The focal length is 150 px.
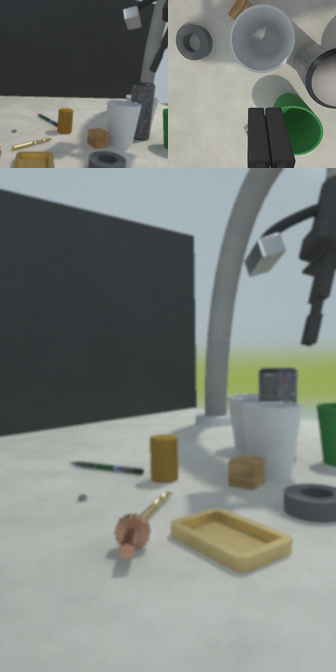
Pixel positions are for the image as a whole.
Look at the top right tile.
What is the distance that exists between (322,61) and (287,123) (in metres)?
0.173

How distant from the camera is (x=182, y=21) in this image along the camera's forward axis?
0.875 feet

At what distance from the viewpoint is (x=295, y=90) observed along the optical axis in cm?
26.4

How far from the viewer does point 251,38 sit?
0.235 meters

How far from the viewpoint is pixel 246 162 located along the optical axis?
331mm

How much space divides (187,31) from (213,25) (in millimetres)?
47

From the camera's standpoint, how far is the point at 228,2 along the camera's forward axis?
9.58 inches

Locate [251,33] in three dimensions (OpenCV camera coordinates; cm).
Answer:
(0.0, -7.8, 22.8)

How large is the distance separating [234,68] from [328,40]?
0.542ft

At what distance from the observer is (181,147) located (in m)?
0.354

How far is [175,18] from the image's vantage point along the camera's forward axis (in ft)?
0.877

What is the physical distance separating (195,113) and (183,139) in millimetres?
83

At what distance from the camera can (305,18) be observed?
0.230 m

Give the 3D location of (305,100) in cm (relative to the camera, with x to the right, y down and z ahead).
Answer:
(9.8, 3.0, 26.6)

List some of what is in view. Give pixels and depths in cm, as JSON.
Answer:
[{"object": "cup", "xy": [262, 38], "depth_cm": 24.6}, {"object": "can", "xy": [331, 74], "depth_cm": 11.9}]

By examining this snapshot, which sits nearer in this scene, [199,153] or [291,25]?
[291,25]
